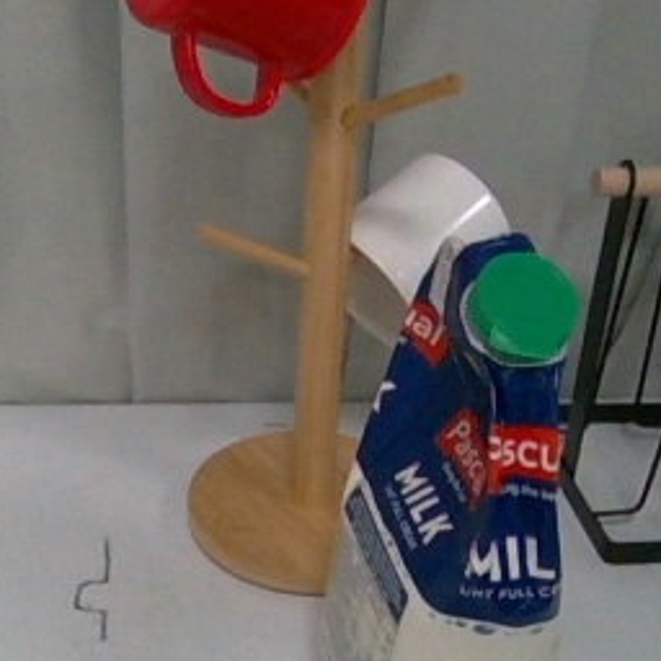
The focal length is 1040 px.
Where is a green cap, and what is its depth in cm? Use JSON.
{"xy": [525, 303], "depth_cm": 28.0}
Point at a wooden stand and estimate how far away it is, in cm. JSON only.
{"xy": [267, 491], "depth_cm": 52.1}
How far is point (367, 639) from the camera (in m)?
0.354
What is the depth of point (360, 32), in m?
0.404
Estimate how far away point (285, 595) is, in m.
0.478
